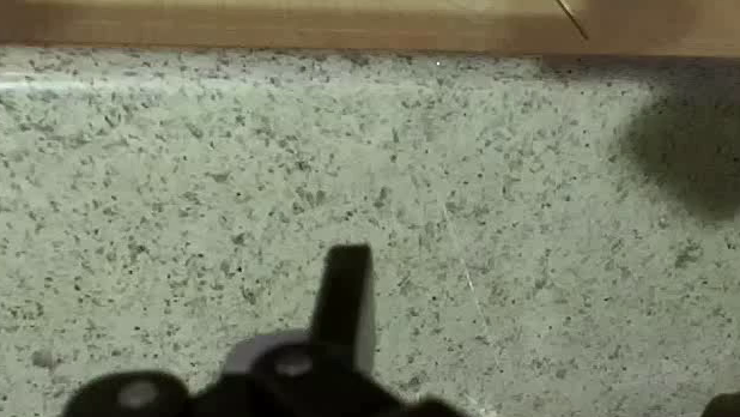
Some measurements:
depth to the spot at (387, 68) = 40.9 centimeters
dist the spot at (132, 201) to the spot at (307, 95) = 9.8 centimeters
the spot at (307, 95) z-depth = 40.3 centimeters
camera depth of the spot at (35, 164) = 40.5 centimeters
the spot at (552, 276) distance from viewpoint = 49.3 centimeters
